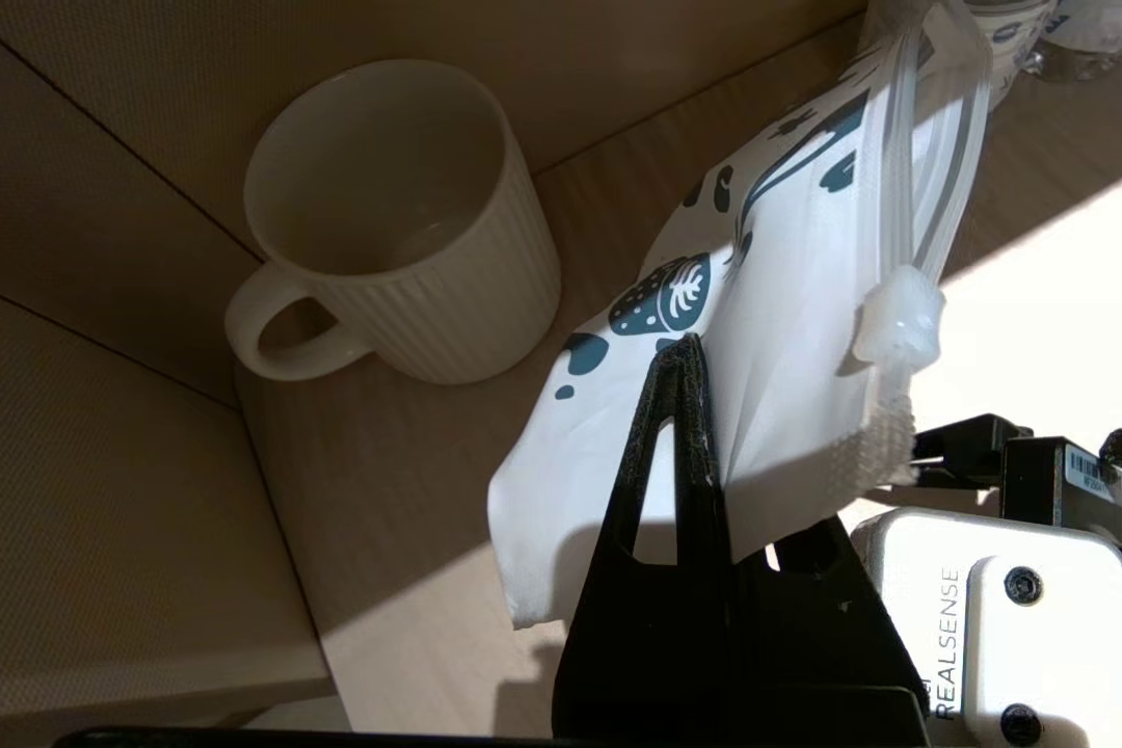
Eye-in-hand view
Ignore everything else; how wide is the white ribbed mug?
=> 0.101 meters.
